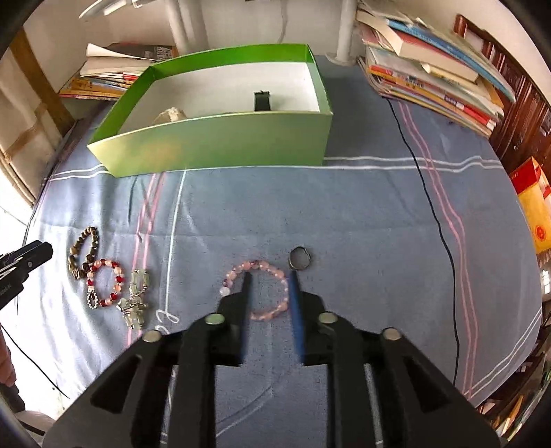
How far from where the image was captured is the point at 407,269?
176 mm

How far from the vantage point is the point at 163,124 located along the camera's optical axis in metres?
0.164

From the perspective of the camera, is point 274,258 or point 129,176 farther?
point 129,176

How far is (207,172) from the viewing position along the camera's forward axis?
0.750 feet

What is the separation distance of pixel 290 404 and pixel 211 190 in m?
0.221

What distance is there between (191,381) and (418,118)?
394 mm

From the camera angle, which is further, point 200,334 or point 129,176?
point 129,176

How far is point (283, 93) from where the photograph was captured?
0.944 feet

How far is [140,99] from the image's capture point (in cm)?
25.2

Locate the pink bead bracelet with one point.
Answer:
[256,292]

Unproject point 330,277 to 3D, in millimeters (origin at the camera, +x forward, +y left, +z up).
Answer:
(178, -48, -47)

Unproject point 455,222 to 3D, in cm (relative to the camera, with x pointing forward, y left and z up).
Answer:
(19.2, -22.0, 0.2)

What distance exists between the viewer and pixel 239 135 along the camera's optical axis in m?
0.186

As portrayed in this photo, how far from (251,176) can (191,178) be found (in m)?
0.070

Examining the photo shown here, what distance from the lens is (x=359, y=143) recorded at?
0.789 ft

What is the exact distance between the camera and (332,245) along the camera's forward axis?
0.190 m

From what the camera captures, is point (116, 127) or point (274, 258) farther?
point (116, 127)

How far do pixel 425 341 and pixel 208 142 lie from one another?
289mm
